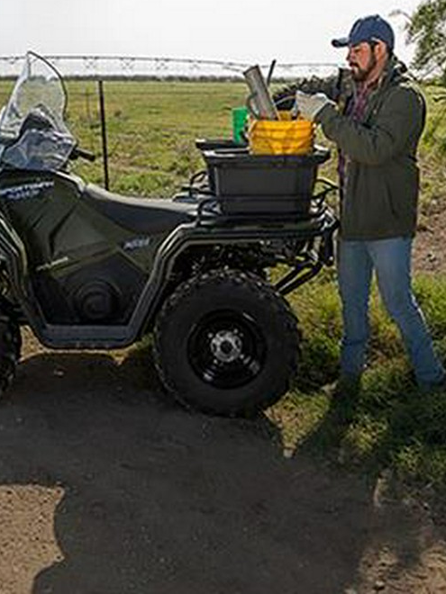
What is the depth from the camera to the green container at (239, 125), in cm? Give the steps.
Edges: (239, 107), (239, 143)
Physical size parallel to the image plane: about 22.5 cm
Apparent size = 143 - 107 = 36 px
Focal length: about 900 px
Depth = focal length * physical size / apparent size = 900 * 22.5 / 36 = 562.5 cm
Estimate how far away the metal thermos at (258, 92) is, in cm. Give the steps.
Edges: (250, 66), (270, 120)
Physical size parallel to the image plane: about 30.3 cm
Apparent size = sqrt((270 - 250)^2 + (120 - 66)^2) = 58 px
Depth = focal length * physical size / apparent size = 900 * 30.3 / 58 = 470.2 cm
